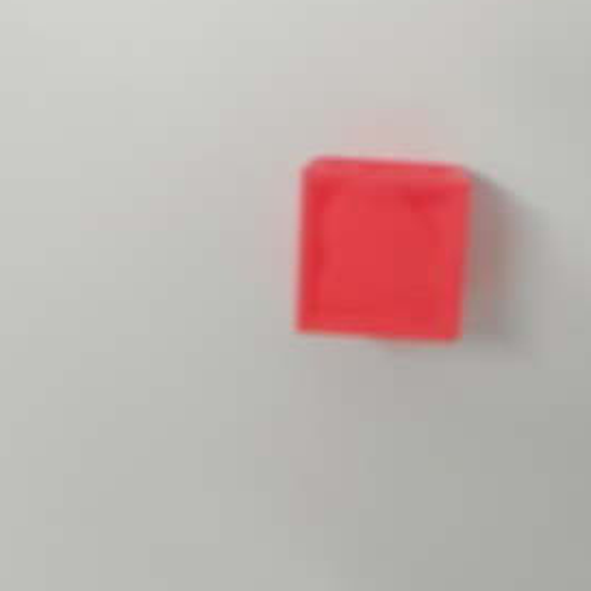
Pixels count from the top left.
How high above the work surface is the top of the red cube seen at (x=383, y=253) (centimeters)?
5.3 centimeters
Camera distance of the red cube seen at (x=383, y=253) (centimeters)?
35.8 centimeters
